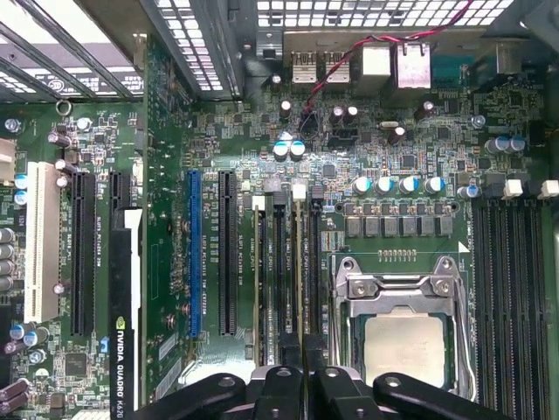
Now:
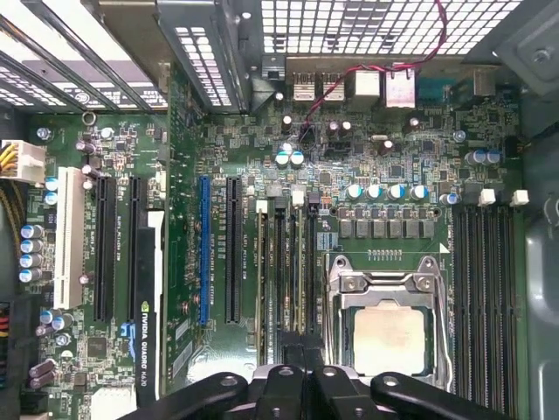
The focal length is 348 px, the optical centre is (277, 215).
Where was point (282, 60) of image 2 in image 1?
[279, 36]
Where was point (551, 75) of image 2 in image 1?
out of view
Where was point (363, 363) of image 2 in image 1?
hidden
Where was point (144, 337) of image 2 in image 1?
[120, 359]
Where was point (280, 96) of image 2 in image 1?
[278, 79]
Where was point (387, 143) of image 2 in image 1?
[398, 130]
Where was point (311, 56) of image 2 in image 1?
[312, 30]
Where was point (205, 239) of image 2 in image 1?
[196, 241]
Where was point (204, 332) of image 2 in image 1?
[196, 346]
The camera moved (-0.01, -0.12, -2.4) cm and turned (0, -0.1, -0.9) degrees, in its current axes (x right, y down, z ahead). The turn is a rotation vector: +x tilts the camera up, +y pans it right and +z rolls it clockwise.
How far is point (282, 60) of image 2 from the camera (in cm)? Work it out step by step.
Match in image 1: (279, 36)
Lens distortion: small
Without the rotation = (279, 36) rotated by (0, 0.1, 0.9) degrees = (282, 36)
Parallax in y = 36 − 60 = -24 px
Pixels from centre = 36 − 215 = -179 px
Depth = (focal length × move down − pixels from centre × move ahead) ÷ parallax = (348 × (-0.12) − (-179) × (-2.4)) ÷ (-24) = (-41.76 − 429.6) ÷ (-24) = -471.36 ÷ (-24) = 19.6 cm
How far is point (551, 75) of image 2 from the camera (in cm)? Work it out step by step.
Match in image 1: out of view, so can't triangulate
Depth ≈ 16.4 cm
